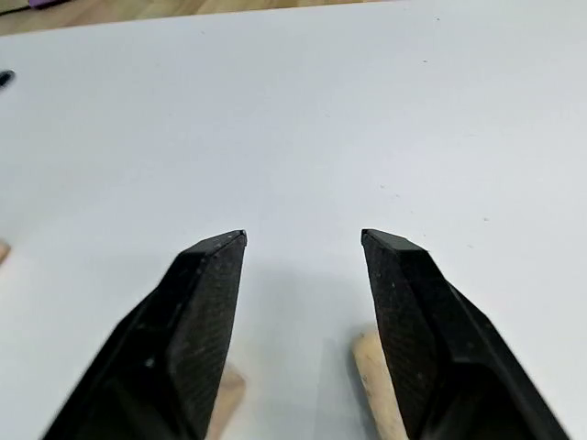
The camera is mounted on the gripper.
In this image, the depth of the point at (404, 286) is roughly 0.07 m.
In the comparison between the point at (219, 252) and the point at (247, 395), the closer to the camera is the point at (219, 252).
By my estimate, the point at (314, 392) is 0.11 m from the camera.
Relative to the camera, the point at (201, 272) sits at a depth of 0.07 m.
The straight-line distance between the point at (247, 395) and the point at (314, 392) is 0.03 m.
Measured from the camera, the point at (310, 407) is 0.11 m away.
